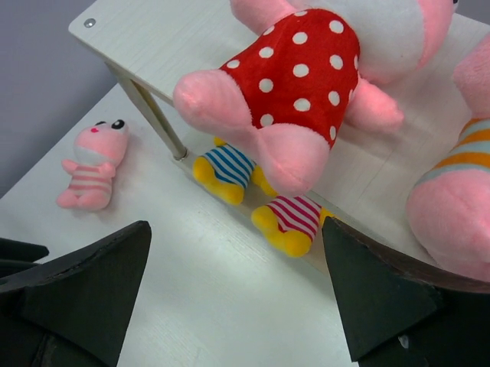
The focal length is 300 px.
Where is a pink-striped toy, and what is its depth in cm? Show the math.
Location: (101, 144)
Opposite edges: (77, 208), (105, 121)
Size in pixels = sqrt((105 - 77)^2 + (208 - 121)^2) = 91 px
Physical size: about 17.6 cm
Depth = focal length * physical size / size in pixels = 300 * 17.6 / 91 = 58.0 cm
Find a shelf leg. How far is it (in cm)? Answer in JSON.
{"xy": [142, 99], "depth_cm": 39.0}
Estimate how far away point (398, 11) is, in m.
0.156
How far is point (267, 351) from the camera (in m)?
0.478
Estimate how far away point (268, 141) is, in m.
0.156
